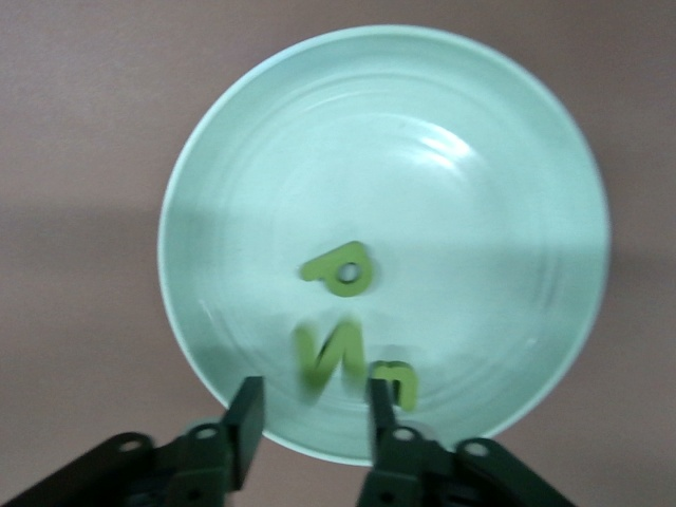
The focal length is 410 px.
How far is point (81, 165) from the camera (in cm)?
19.5
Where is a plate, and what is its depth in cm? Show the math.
Location: (475, 211)
Opposite edges: (162, 292), (603, 189)
Size in the image = sqrt((603 - 162)^2 + (292 - 189)^2) = 453 px
True size: about 19.8 cm
Depth = focal length * true size / size in the image = 410 * 19.8 / 453 = 17.9 cm
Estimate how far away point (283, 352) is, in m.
0.209
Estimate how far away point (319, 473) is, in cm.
23.2
